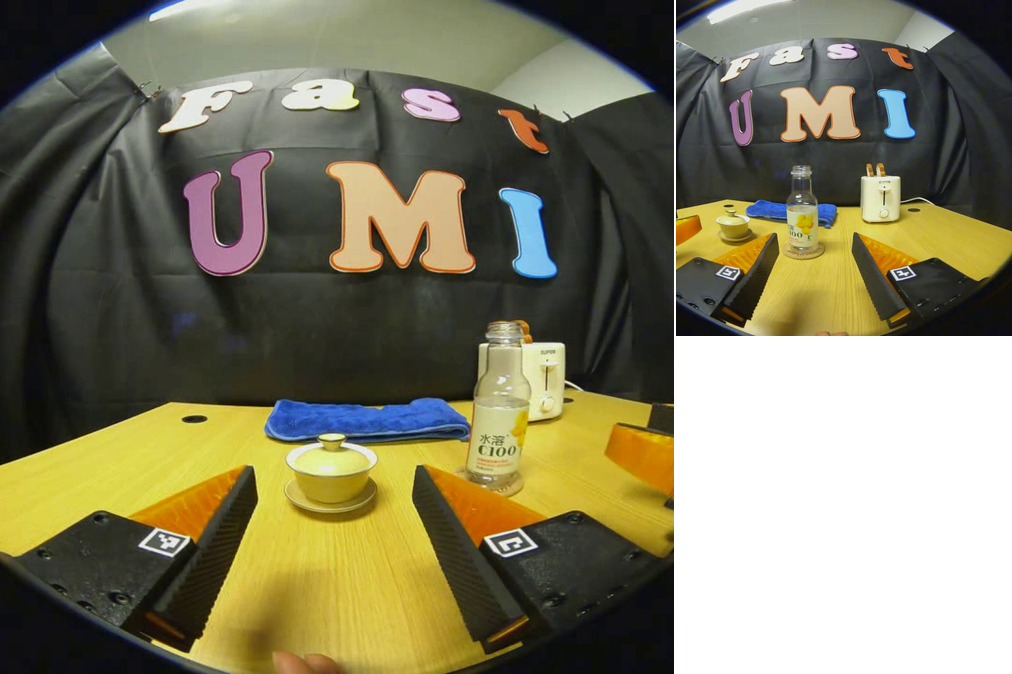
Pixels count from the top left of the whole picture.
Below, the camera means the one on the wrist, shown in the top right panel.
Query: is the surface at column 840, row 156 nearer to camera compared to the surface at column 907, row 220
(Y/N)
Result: N
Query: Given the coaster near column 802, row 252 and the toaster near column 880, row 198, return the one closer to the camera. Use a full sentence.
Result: Between the coaster near column 802, row 252 and the toaster near column 880, row 198, the lens is nearest to the coaster.
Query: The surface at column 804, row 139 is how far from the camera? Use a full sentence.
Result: The z-distance from the camera to the surface at column 804, row 139 is 70.2 centimetres.
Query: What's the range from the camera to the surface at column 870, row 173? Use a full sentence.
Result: From where the picture was taken, the surface at column 870, row 173 is about 58.4 centimetres away.
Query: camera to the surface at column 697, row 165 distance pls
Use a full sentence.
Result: The camera depth at the surface at column 697, row 165 is 64.4 centimetres.
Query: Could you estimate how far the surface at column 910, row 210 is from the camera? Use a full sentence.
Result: In camera coordinates, the surface at column 910, row 210 has a depth of 63.6 centimetres.
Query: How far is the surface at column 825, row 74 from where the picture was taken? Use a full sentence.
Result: The distance from the camera to the surface at column 825, row 74 is 70.4 centimetres.
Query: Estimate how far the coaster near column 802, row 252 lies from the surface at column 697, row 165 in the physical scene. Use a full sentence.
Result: Measured point to point, the surface at column 697, row 165 and the coaster near column 802, row 252 are 100.2 centimetres apart.
